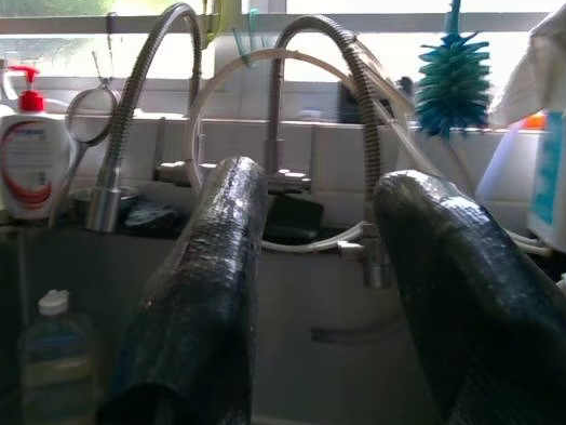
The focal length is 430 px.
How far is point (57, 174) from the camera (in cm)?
54.8
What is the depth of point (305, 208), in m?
0.523
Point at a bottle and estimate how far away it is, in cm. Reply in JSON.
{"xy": [35, 144], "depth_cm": 53.8}
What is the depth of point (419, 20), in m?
0.488
